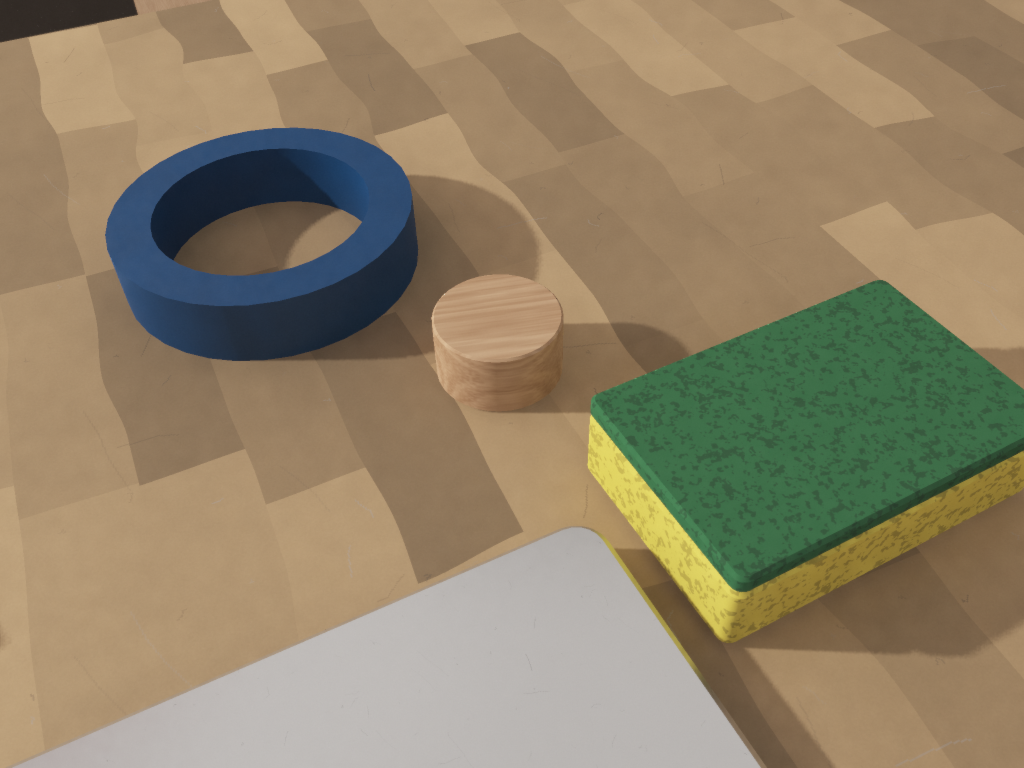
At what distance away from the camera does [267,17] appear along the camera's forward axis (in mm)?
502

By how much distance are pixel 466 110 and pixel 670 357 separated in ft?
0.575

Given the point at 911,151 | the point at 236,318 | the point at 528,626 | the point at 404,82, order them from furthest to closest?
the point at 404,82
the point at 911,151
the point at 236,318
the point at 528,626

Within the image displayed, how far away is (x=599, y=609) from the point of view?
0.787 ft

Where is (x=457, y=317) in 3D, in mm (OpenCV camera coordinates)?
(-17, -21, 301)

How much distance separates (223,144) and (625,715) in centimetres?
26.3

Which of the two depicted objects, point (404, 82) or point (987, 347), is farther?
point (404, 82)

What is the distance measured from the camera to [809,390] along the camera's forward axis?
0.266 m

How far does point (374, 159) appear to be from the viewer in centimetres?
36.2

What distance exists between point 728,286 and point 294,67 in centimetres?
24.6

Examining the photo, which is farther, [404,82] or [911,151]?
[404,82]

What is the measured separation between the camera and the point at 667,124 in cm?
42.0

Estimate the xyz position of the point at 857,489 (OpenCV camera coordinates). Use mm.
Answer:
(86, 26, 241)

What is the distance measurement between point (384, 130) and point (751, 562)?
0.889ft

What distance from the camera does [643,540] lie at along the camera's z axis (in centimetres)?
26.6

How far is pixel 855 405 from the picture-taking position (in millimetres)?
261

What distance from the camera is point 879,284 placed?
0.971 ft
